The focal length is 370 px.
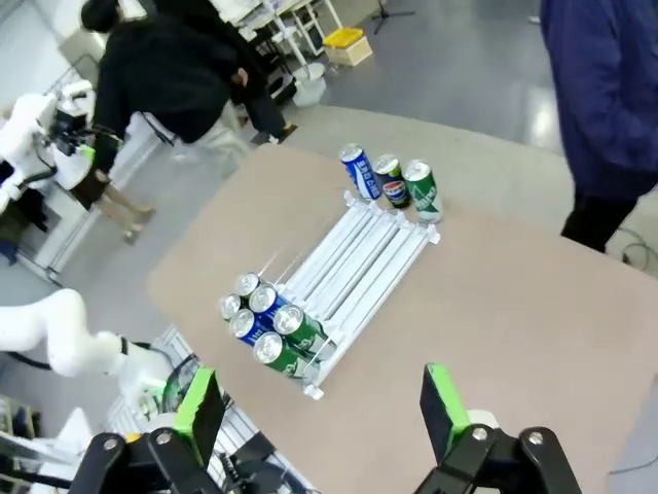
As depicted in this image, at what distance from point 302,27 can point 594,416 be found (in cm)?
351.7

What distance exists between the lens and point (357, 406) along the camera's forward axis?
0.594m

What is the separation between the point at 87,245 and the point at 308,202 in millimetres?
3758

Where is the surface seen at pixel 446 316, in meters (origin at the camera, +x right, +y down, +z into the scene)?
(0.197, 0.103, 0.611)

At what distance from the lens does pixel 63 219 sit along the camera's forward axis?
139.42 inches

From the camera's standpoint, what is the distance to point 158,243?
9.250 ft

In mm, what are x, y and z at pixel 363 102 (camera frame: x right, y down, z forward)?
(248, -1139, 2632)

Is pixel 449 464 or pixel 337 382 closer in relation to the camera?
pixel 449 464

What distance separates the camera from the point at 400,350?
0.614m

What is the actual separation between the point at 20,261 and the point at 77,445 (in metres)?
3.528

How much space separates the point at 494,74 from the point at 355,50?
123.8cm

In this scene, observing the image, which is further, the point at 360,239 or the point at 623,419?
the point at 360,239

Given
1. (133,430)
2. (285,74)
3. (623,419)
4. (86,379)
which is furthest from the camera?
(285,74)

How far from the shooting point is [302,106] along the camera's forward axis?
2968 mm

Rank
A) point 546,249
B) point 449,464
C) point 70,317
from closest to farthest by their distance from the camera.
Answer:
point 449,464
point 546,249
point 70,317

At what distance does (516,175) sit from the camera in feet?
5.686

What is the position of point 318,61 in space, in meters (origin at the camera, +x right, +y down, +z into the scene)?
(-0.116, -1.886, 3.315)

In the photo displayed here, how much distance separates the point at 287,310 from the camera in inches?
23.01

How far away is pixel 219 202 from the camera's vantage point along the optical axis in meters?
1.097

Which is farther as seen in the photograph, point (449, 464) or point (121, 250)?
point (121, 250)

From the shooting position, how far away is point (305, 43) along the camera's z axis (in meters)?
3.255

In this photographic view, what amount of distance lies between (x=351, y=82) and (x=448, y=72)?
2.716 ft

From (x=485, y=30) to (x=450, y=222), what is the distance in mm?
2820
